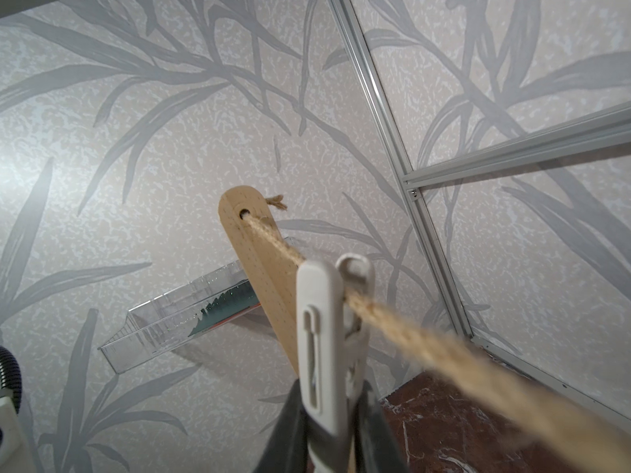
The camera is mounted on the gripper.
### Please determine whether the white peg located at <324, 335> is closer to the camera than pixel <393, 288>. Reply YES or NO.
YES

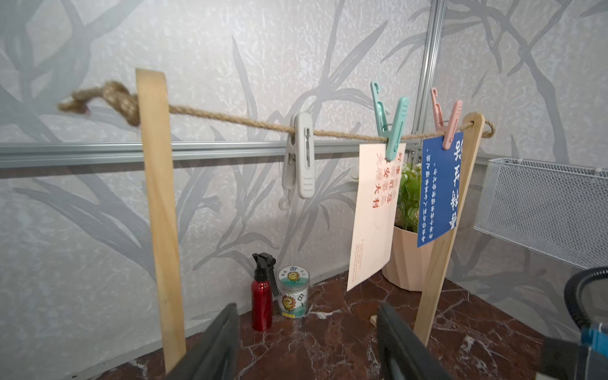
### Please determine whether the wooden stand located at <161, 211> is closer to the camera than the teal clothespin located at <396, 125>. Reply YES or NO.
YES

